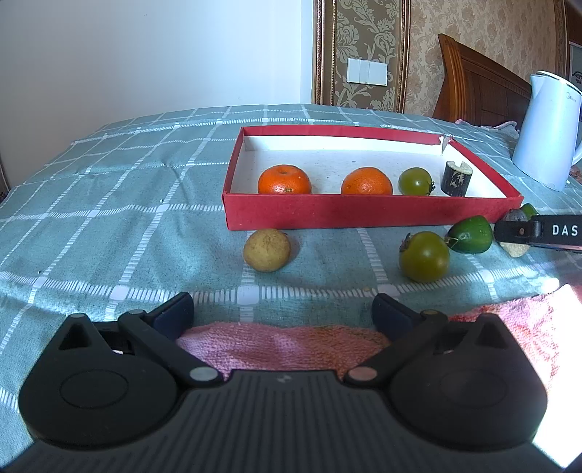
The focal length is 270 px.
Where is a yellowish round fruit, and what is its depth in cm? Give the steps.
Position in the image: (267, 248)
Endpoints: (243, 250), (290, 250)
Size in the image = 290 - 243 = 47 px
Physical size ≈ 3.0 cm
Depth = focal length × physical size / size in the image = 270 × 3.0 / 47 = 17.2 cm
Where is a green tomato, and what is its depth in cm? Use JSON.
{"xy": [425, 258], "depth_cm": 15.4}
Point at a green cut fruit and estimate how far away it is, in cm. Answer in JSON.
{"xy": [471, 235], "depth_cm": 17.8}
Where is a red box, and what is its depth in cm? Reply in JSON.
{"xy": [340, 150], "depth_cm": 35.4}
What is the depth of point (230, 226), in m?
0.210
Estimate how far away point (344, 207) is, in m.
0.203
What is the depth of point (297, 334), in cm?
12.2
